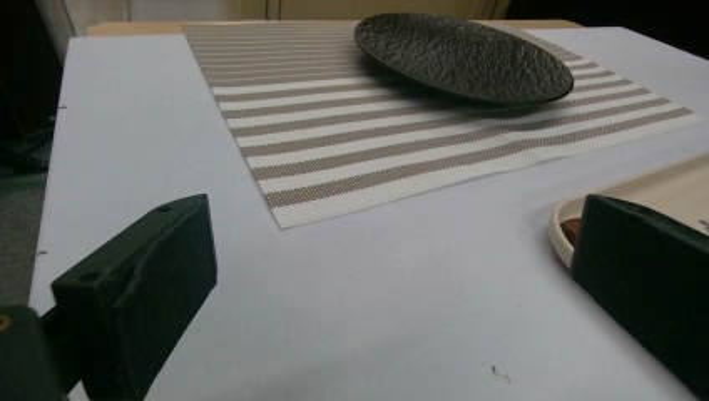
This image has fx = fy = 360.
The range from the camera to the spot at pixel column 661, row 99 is 15.5 inches.
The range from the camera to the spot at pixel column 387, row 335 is 5.7 inches.
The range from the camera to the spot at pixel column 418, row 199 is 8.2 inches.
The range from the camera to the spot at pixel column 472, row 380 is 5.4 inches.
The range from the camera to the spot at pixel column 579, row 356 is 5.9 inches.
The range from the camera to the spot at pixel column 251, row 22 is 15.4 inches.
